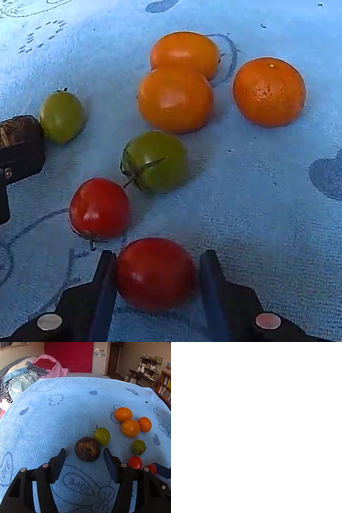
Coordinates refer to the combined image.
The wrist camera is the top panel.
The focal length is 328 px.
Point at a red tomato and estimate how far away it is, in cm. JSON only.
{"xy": [156, 279], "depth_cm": 11.0}
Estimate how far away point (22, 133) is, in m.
0.179
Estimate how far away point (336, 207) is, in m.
0.132
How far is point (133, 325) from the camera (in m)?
0.120
